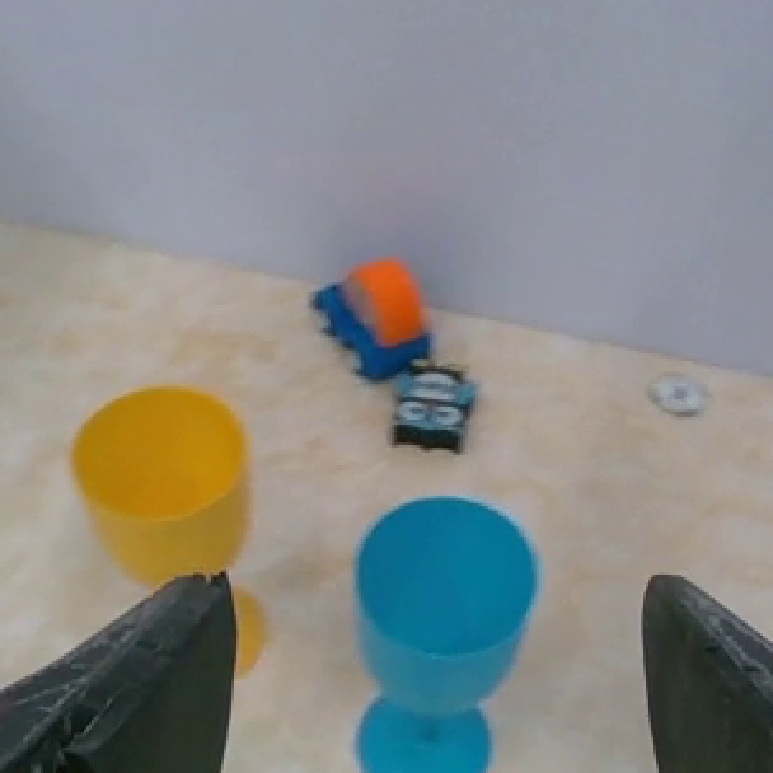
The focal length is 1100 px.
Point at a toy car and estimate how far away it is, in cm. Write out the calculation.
Location: (372, 306)
Edge pixels: (349, 272), (405, 363)
Size in pixels = sqrt((405 - 349)^2 + (363 - 272)^2) = 107 px
Real size: about 7.3 cm
Distance = focal length * real size / size in pixels = 1100 * 7.3 / 107 = 75.0 cm
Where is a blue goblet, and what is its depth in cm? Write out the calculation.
Location: (446, 568)
Edge pixels: (362, 653), (514, 653)
Size in pixels = 514 - 362 = 152 px
Real size: about 6.6 cm
Distance = focal length * real size / size in pixels = 1100 * 6.6 / 152 = 47.8 cm
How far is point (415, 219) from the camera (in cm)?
79.1
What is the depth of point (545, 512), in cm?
71.9
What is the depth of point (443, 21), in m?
0.68
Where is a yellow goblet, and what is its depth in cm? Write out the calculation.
Location: (161, 446)
Edge pixels: (85, 503), (248, 464)
Size in pixels = sqrt((248 - 85)^2 + (503 - 464)^2) = 168 px
Real size: about 7.9 cm
Distance = focal length * real size / size in pixels = 1100 * 7.9 / 168 = 51.7 cm
